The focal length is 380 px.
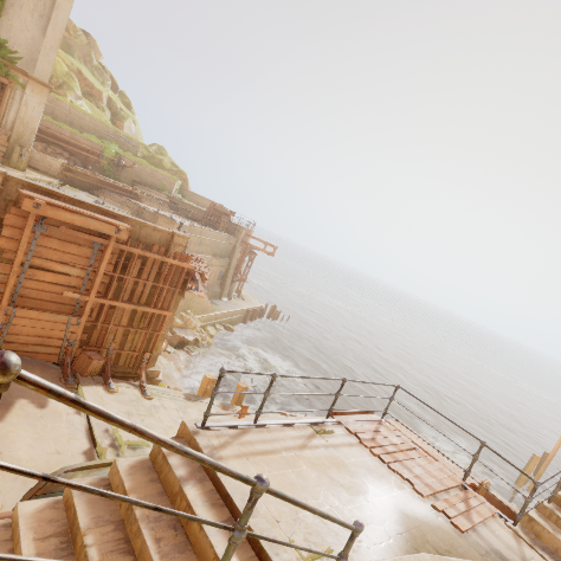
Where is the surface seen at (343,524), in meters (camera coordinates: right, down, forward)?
(0.53, 2.04, 3.00)

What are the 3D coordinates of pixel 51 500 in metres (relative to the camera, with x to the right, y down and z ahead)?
(-2.82, 2.75, 4.83)

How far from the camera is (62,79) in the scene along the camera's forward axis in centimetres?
3055

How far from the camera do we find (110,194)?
2631 centimetres

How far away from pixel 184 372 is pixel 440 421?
2595 cm

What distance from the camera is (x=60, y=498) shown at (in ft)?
16.0

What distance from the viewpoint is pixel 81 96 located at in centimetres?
3186

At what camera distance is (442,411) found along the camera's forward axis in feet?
126

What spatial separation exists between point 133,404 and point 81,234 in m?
5.44

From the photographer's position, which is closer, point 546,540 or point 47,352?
point 546,540

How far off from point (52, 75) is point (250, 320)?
24.9 metres

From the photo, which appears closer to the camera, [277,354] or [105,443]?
[105,443]

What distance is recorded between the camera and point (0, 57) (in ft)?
62.2

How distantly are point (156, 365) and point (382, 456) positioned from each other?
34.3 feet

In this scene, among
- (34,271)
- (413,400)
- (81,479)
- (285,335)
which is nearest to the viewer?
(81,479)

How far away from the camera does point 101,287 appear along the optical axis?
41.4 feet

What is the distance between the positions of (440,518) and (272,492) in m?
5.14

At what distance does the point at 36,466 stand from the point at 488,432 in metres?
41.8

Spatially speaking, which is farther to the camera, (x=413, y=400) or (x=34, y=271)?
(x=413, y=400)

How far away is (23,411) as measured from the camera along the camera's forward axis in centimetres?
948

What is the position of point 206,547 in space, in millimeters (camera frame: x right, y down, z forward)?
(-796, 2946, 4086)

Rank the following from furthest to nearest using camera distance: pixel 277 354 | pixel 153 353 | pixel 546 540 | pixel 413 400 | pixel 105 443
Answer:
pixel 413 400 > pixel 277 354 > pixel 153 353 > pixel 105 443 > pixel 546 540

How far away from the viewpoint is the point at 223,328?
3192 centimetres
